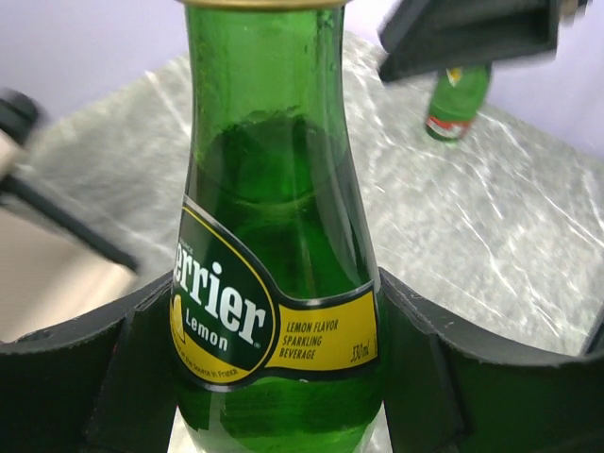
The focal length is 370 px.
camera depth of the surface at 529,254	44.0 cm
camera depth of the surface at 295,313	7.1 cm
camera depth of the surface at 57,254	39.9 cm
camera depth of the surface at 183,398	9.8 cm
